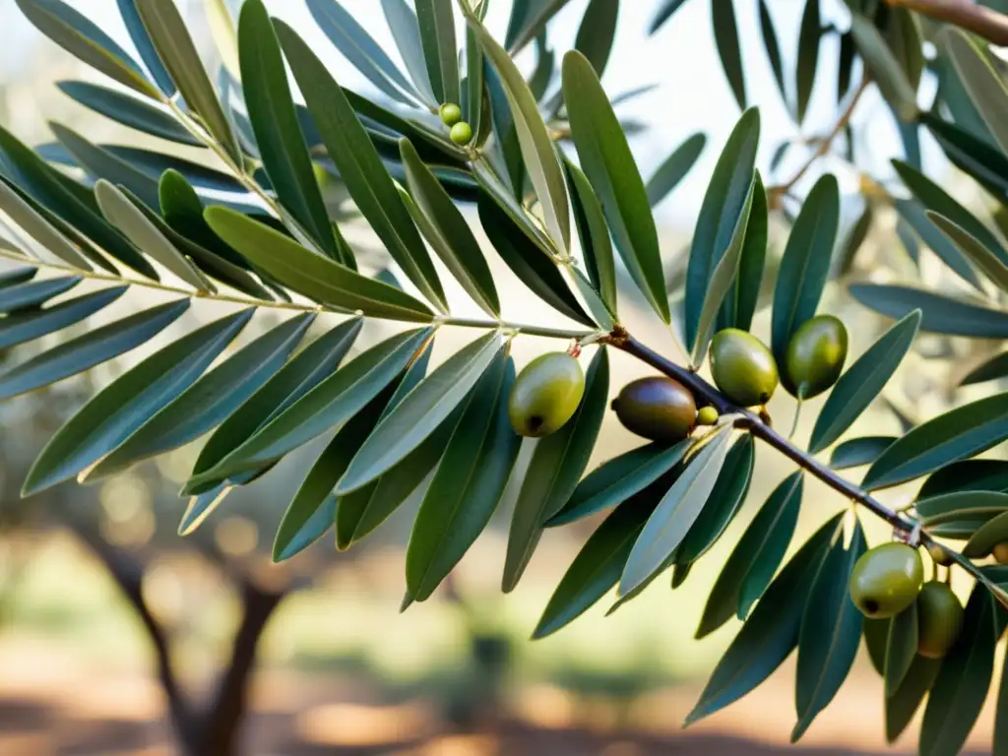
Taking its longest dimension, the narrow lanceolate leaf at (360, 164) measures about 7.1cm.
